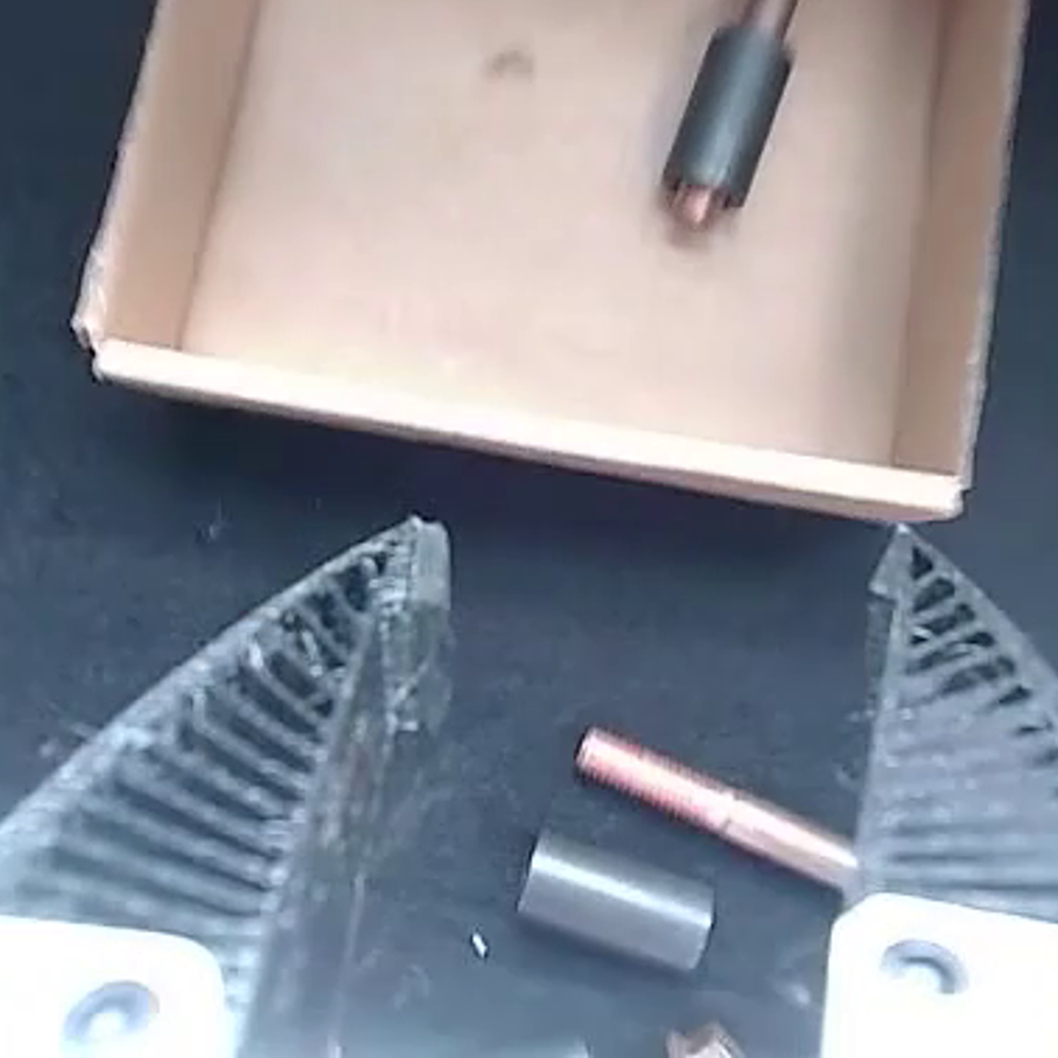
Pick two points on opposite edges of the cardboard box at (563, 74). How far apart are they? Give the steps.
Real size ≈ 16.7 cm
Edges: (155, 26), (1009, 127)
Size in the image = sqrt((1009 - 155)^2 + (127 - 26)^2) = 860 px
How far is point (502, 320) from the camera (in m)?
0.274
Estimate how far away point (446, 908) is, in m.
0.254
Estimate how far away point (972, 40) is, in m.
0.271
